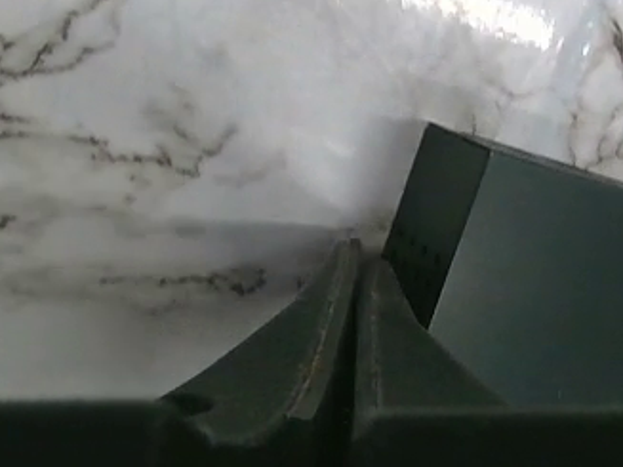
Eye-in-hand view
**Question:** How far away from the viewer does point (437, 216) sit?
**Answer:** ~5.6 in

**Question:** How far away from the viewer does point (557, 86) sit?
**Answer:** ~6.3 in

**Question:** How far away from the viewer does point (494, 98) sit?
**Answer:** ~6.1 in

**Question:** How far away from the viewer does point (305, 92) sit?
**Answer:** ~5.6 in

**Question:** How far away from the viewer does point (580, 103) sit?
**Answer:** ~6.4 in

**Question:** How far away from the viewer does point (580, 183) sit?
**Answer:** ~5.5 in

